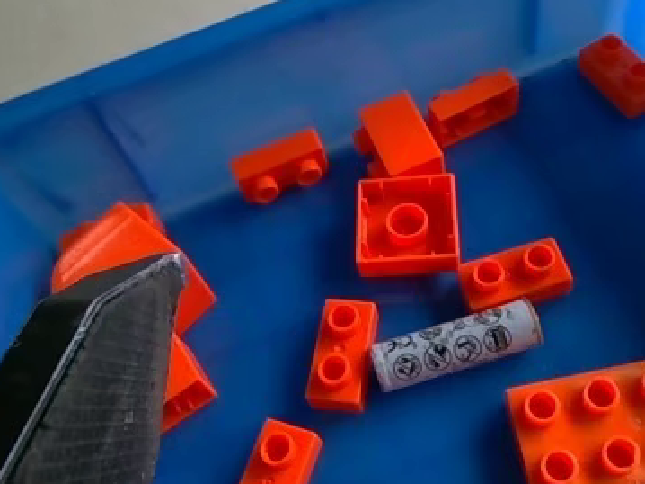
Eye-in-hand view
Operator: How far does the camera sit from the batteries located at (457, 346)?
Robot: roughly 18.8 centimetres
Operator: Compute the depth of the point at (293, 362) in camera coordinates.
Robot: roughly 20.8 centimetres
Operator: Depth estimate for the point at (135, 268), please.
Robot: roughly 8.9 centimetres
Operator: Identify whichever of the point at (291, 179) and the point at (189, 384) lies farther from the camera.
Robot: the point at (291, 179)
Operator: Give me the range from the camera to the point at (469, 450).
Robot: roughly 18.2 centimetres
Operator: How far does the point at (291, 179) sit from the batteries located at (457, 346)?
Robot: roughly 8.5 centimetres
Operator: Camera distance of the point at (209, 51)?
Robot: roughly 21.2 centimetres
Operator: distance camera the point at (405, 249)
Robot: roughly 21.2 centimetres
